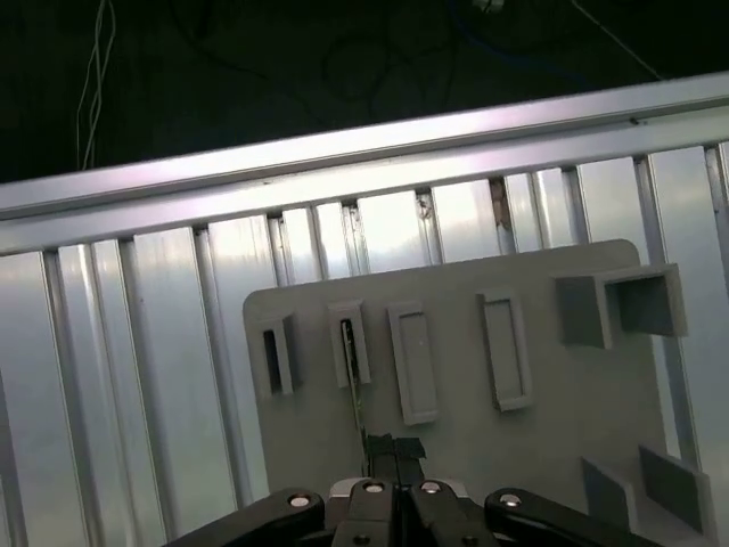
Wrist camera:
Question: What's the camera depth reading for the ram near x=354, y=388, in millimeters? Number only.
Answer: 215

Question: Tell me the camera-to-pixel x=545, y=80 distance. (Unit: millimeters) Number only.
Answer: 1092

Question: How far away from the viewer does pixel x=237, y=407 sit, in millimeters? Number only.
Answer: 235

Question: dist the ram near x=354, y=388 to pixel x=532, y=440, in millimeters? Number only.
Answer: 97

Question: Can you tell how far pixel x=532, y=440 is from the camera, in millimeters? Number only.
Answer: 230

